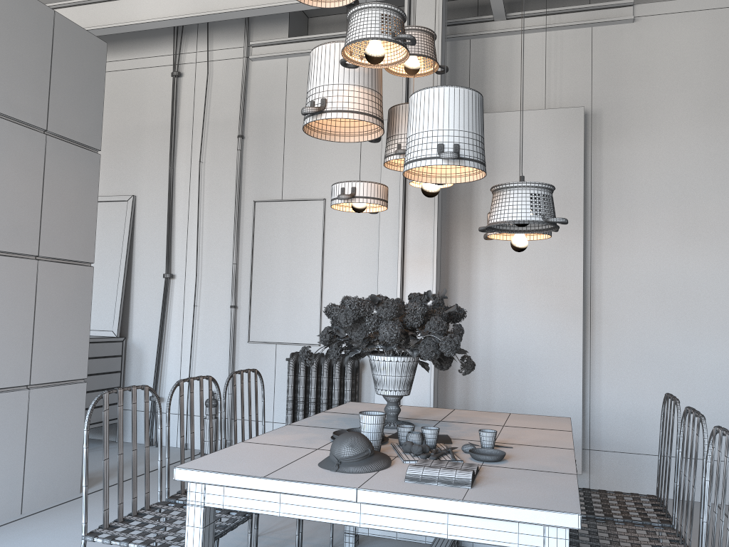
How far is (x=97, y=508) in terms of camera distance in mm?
4091

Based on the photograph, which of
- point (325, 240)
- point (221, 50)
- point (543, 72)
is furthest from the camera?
point (221, 50)

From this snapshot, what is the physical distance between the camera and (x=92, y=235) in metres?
4.51

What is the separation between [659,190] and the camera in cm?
493

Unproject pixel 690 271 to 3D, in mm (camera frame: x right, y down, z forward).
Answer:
(2492, -14, 4820)

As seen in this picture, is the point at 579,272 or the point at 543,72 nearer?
the point at 579,272

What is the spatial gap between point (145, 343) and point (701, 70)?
5436mm

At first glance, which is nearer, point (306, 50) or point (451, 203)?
point (451, 203)

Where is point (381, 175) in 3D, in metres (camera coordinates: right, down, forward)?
(0.15, -0.84, 5.43)

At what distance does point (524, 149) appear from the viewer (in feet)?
16.7

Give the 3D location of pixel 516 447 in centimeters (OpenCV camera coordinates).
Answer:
(60, 69, 251)

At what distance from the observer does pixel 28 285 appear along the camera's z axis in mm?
3980

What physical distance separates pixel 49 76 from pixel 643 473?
16.7 feet

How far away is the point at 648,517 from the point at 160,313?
4.78 m

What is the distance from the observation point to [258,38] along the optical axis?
20.0 feet

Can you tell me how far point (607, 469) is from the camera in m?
4.89

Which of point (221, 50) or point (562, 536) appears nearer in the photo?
point (562, 536)

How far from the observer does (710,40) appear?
4.90m

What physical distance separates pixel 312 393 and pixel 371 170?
6.63ft

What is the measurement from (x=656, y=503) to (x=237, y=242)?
4165mm

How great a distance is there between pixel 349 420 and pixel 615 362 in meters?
2.78

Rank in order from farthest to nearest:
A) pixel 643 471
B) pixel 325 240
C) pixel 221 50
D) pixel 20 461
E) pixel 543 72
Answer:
pixel 221 50
pixel 325 240
pixel 543 72
pixel 643 471
pixel 20 461

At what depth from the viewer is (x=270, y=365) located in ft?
19.0
